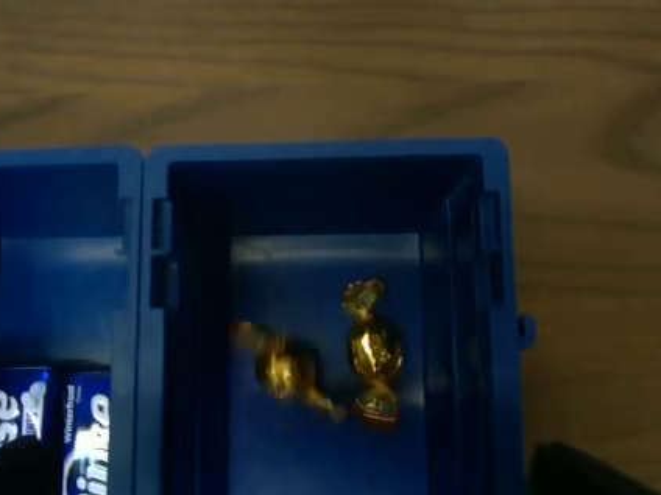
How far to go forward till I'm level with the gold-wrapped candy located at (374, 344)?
Roughly 9.0 centimetres.
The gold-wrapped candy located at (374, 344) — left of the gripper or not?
No.
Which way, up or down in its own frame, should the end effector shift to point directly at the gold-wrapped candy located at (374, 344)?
Down.
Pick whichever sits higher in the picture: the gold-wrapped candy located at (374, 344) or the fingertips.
The gold-wrapped candy located at (374, 344).
